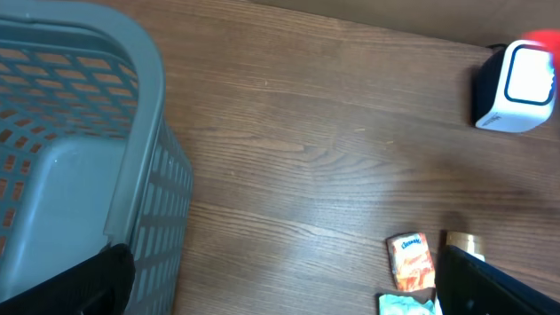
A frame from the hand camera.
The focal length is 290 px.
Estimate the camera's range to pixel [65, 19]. Estimated at 19.8 centimetres.
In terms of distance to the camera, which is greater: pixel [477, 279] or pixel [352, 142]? The farther one is pixel [352, 142].
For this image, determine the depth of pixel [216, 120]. Looks like 48.4 centimetres.
